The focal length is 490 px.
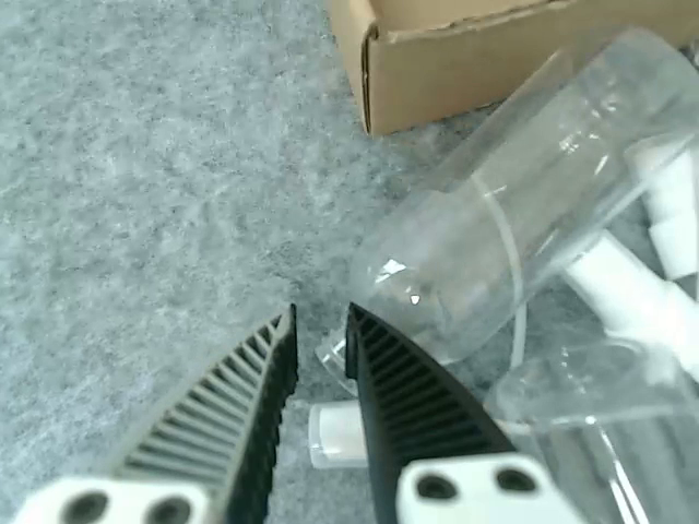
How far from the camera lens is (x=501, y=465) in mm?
85

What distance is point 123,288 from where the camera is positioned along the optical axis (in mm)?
161

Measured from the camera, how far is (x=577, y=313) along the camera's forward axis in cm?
15.3

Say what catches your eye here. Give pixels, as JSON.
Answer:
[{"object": "clear plastic bottle", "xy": [525, 207]}]

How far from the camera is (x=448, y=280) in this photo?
13.6 cm

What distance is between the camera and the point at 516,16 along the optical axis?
0.413ft

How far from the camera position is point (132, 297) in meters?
0.160

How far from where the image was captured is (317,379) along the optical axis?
0.497 feet

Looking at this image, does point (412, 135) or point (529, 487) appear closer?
point (529, 487)

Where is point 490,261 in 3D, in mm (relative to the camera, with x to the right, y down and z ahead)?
(40, -2, 135)

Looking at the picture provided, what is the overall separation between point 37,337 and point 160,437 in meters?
0.098

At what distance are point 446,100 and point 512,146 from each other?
0.106 ft

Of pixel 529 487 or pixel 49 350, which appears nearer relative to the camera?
pixel 529 487

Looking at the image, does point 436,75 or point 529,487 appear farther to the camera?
point 436,75

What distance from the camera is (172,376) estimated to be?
153 mm

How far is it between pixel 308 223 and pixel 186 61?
0.074m

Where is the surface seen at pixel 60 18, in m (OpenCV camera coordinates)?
(-0.105, -0.092, 0.181)

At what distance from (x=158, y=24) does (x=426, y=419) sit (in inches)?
6.39
